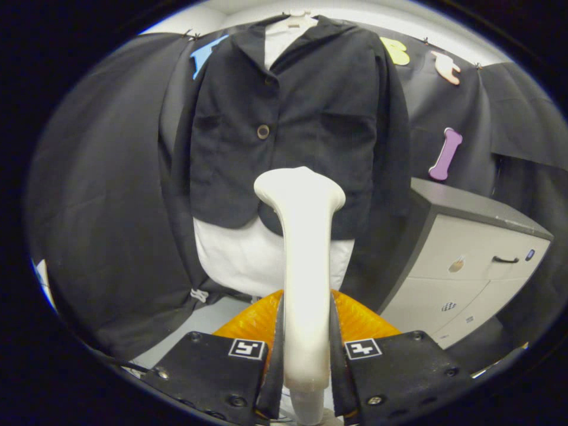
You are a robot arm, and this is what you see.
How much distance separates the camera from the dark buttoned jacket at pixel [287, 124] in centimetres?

Maybe 28.4 cm.

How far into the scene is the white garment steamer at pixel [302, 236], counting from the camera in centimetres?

Close to 13.8 cm.

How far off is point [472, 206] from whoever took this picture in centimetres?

Roughly 22.7 cm.

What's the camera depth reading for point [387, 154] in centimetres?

Around 30.0 cm.

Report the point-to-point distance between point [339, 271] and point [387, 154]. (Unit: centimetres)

It comes to 27.0 cm.

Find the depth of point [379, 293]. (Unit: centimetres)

Roughly 37.1 cm from the viewpoint.

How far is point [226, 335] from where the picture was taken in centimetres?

Roughly 7.7 cm from the viewpoint.

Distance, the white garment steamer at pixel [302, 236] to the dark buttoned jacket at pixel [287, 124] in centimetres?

approx 23.8 cm

